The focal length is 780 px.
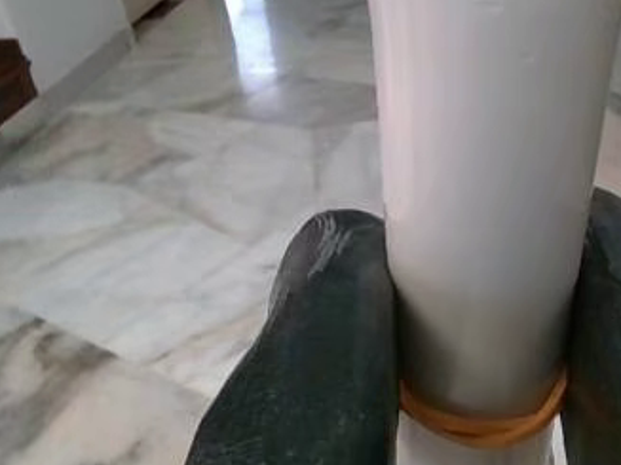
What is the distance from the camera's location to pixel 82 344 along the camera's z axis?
1.342 metres

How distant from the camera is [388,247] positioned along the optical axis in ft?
0.271

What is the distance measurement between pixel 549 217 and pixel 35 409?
126.8cm

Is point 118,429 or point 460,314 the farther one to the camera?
point 118,429

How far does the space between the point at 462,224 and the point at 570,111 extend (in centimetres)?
1.4

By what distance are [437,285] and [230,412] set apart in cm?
2.4

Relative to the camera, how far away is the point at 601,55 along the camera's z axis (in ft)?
0.204

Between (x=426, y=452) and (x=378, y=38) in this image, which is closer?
(x=378, y=38)

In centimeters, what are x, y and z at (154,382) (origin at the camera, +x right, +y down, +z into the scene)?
(-23.2, 22.8, 123.5)

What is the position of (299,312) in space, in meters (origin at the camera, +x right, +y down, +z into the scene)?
(-0.001, 0.007, 0.074)

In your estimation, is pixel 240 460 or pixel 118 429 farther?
pixel 118 429

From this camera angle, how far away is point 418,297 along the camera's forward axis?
79 millimetres

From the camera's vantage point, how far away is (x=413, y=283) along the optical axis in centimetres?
7.9

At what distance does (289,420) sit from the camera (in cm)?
6.2

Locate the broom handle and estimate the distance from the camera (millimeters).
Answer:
(487,122), 64 millimeters

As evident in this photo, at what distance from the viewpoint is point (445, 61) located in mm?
63

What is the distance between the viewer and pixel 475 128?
65 mm
